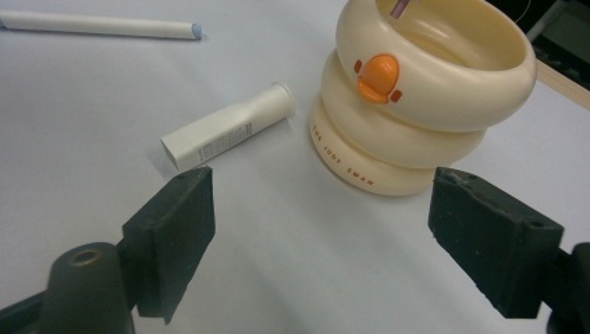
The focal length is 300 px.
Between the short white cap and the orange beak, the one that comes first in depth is the orange beak.
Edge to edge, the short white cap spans 2.4 centimetres.
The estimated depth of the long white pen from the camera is 23.4 centimetres.
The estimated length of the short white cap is 8.9 centimetres.
